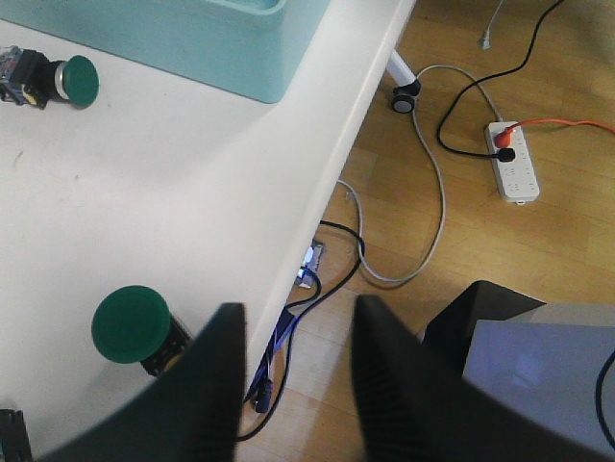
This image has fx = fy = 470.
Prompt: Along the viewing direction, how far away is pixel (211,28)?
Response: 310 millimeters

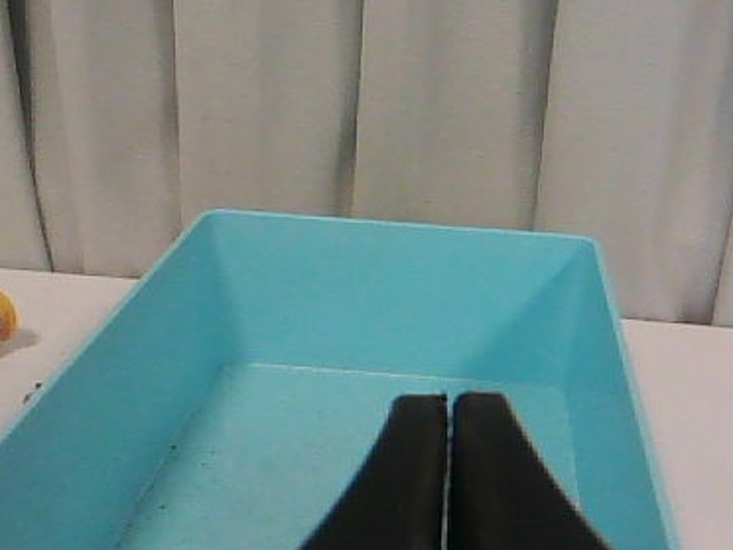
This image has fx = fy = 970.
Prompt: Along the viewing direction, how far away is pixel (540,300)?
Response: 576 millimeters

